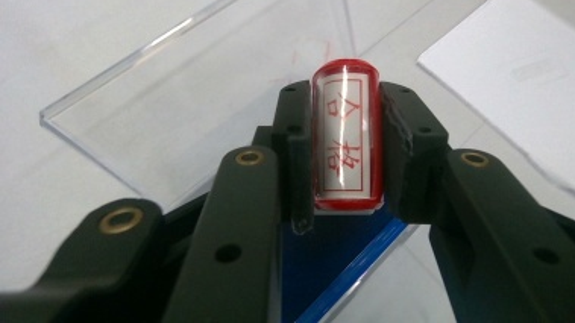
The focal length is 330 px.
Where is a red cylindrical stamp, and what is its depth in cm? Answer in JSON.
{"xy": [346, 119], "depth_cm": 10.4}
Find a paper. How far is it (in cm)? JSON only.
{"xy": [553, 90], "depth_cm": 22.5}
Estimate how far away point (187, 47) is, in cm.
22.9
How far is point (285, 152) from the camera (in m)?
0.086
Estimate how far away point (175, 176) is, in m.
0.195
